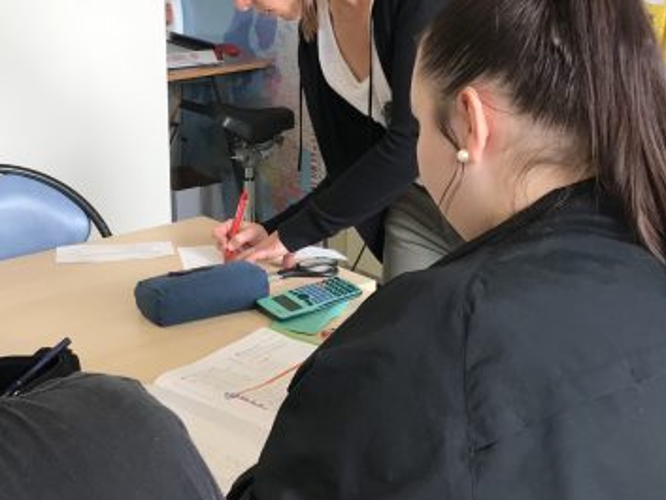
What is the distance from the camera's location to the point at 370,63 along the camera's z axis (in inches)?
91.1

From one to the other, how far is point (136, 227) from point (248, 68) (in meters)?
0.87

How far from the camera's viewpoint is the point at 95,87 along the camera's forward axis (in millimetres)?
3443

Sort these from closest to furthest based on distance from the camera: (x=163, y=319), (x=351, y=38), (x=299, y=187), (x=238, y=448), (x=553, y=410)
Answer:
1. (x=553, y=410)
2. (x=238, y=448)
3. (x=163, y=319)
4. (x=351, y=38)
5. (x=299, y=187)

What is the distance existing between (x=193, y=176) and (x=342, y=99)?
2.19 m

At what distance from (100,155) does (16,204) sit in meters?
1.19

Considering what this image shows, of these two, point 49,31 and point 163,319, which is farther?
point 49,31

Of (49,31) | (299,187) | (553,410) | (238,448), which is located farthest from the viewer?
(299,187)

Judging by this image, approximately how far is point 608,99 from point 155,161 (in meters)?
2.70

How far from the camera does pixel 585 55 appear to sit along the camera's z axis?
44.1 inches

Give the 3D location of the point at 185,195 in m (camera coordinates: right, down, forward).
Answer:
(-0.58, -0.22, 4.57)

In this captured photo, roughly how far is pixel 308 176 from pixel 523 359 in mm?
3405

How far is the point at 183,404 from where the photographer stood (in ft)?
5.37

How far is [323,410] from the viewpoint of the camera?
1.03 m

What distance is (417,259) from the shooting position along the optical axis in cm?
239

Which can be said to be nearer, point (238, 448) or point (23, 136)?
point (238, 448)

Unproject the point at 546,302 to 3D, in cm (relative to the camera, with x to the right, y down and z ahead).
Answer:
(17, 4, 99)

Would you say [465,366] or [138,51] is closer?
[465,366]

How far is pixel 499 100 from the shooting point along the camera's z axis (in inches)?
45.6

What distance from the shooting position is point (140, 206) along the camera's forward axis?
3705mm

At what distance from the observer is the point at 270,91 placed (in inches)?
172

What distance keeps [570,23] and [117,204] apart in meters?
2.68

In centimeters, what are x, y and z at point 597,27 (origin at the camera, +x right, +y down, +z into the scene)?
(25, -21, 112)
